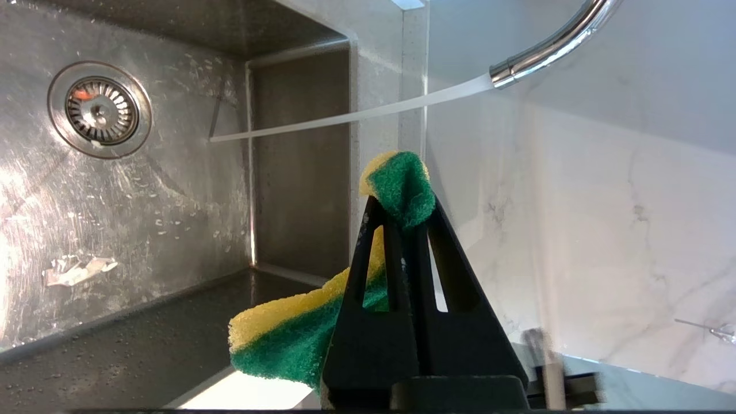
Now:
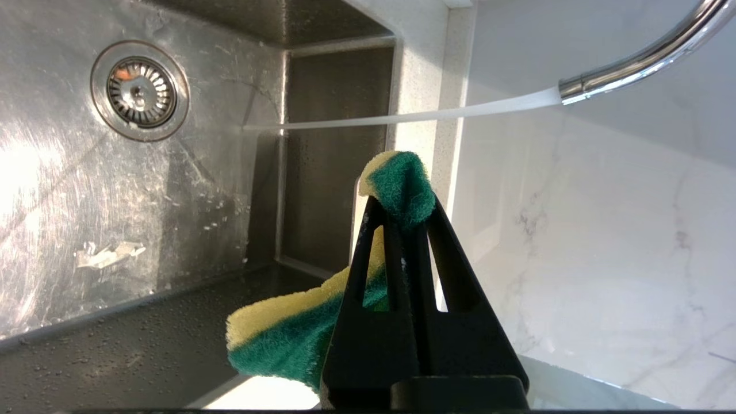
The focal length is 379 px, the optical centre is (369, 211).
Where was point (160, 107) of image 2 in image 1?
[122, 124]
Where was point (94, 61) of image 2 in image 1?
[49, 83]
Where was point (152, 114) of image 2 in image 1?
[115, 131]
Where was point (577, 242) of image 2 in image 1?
[544, 225]
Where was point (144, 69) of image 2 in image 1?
[102, 88]
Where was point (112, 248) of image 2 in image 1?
[83, 265]
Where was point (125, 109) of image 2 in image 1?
[86, 128]
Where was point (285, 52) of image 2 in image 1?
[245, 62]
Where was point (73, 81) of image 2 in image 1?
[30, 103]
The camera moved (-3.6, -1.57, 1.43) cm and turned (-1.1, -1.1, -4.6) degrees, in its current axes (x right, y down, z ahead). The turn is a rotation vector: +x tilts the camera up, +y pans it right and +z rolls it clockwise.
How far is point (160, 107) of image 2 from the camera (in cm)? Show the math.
Match in image 1: (122, 124)
Lens distortion: small
With the camera's turn undone = (122, 124) rotated by (1.1, 1.1, 4.6) degrees = (139, 98)
Parallax in x = 139 - 160 = -21 px
Pixels from centre = 139 - 369 = -230 px
Depth = (focal length · move right - pixels from centre · move ahead) / parallax = (379 · (-3.6) - (-230) · 1.43) / (-21) = (-1364.4 - (-328.9)) / (-21) = -1035.5 / (-21) = 49.3 cm
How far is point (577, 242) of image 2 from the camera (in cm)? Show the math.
Match in image 1: (544, 225)
Lens distortion: small
With the camera's turn undone = (544, 225) rotated by (1.1, 1.1, 4.6) degrees = (551, 232)
Parallax in x = 551 - 577 = -26 px
Pixels from centre = 551 - 369 = 182 px
Depth = (focal length · move right - pixels from centre · move ahead) / parallax = (379 · (-3.6) - 182 · 1.43) / (-26) = (-1364.4 - 260.26) / (-26) = -1624.66 / (-26) = 62.5 cm
